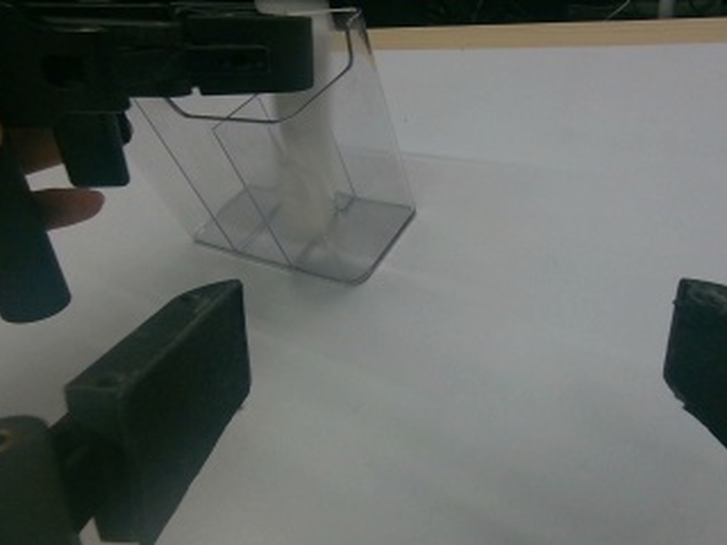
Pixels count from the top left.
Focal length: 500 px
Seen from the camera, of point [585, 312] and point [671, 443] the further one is point [585, 312].
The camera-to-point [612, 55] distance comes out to 31.0 centimetres.
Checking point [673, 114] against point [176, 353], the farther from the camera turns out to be point [673, 114].
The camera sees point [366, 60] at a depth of 19.4 centimetres.
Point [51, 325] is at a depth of 28.7 centimetres.
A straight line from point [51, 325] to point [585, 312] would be 27.6 centimetres long.
